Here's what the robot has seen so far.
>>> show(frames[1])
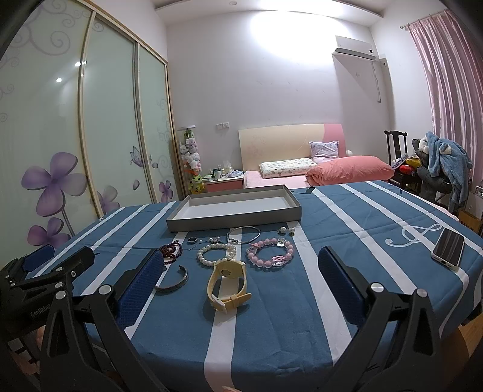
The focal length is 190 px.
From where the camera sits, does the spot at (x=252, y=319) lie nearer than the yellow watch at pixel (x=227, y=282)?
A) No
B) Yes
B
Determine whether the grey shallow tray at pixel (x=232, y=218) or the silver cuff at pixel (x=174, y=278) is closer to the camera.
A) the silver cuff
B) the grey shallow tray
A
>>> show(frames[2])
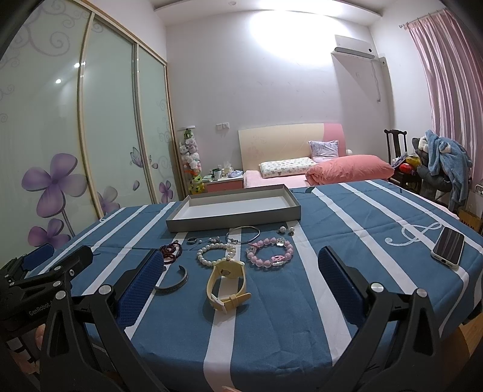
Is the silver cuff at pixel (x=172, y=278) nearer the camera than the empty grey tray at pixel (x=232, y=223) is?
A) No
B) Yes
B
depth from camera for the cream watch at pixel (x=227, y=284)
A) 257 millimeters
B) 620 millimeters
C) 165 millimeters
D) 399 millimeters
A
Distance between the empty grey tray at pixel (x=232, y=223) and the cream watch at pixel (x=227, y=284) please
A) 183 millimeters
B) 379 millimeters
A
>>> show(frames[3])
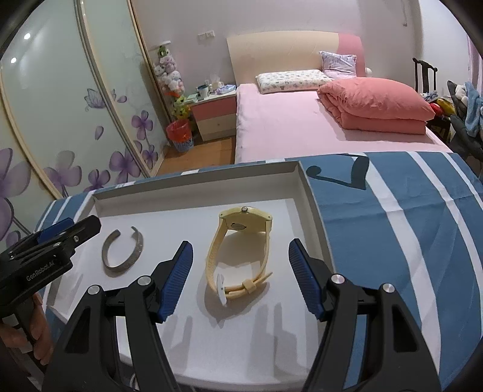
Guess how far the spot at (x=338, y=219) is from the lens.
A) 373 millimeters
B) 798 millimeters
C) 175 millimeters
C
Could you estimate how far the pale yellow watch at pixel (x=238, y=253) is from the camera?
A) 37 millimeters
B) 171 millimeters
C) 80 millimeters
B
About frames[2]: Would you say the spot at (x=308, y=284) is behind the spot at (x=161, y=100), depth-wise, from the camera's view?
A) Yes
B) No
B
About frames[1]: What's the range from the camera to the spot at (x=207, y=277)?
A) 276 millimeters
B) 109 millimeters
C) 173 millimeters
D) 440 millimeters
A
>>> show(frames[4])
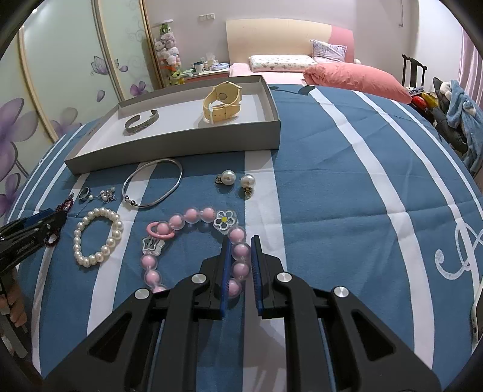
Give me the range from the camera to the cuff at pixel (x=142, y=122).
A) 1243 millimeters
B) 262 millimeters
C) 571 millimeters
B
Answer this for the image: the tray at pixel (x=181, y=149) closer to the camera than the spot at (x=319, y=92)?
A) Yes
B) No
A
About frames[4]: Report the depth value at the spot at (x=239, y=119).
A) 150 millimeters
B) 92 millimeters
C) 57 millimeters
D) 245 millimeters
D
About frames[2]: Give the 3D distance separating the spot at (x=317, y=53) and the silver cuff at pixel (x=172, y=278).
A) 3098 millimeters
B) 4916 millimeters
A
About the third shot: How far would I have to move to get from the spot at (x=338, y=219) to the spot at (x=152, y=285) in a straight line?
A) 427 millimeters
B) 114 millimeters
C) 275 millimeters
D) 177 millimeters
D
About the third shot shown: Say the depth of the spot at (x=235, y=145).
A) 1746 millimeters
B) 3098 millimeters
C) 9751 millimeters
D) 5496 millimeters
A
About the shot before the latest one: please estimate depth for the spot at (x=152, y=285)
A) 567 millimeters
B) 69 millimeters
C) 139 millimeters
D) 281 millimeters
B
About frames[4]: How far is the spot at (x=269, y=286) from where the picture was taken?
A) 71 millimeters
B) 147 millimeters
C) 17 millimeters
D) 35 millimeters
A
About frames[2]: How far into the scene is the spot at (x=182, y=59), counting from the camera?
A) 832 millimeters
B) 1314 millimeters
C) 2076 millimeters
C
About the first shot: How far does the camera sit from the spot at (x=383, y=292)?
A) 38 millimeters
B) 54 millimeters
B
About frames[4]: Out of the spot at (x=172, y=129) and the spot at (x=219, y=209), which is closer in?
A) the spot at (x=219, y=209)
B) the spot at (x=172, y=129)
A
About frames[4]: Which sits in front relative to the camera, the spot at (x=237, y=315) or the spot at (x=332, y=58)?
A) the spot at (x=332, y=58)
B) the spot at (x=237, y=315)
B
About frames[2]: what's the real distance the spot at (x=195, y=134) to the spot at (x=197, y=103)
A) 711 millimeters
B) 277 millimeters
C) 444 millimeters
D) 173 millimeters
C
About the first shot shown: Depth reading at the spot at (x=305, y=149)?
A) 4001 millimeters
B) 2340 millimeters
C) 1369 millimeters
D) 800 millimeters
B
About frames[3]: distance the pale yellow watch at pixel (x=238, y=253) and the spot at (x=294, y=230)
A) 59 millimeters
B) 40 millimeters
A
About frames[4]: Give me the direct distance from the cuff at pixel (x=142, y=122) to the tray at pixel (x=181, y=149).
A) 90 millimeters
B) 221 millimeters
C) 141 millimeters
C
